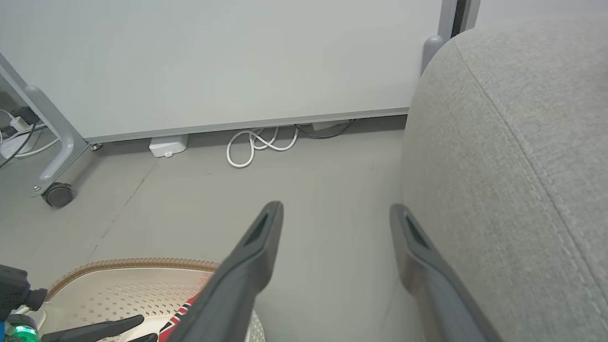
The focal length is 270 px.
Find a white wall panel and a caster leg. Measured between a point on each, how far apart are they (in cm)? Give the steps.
White wall panel: at (235, 55), depth ~ 56.9 cm
Caster leg: at (56, 190), depth ~ 63.6 cm
Gap across the image ~ 55.8 cm
Depth gap = 63.6 - 56.9 = 6.7 cm
Total distance = sqrt(gap across the image**2 + depth gap**2) = sqrt(55.8**2 + 6.7**2) = 56.2 cm
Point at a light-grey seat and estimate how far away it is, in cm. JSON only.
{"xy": [567, 166], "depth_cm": 14.1}
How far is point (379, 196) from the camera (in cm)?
59.0
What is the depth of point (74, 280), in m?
0.34
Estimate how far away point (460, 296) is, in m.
0.07
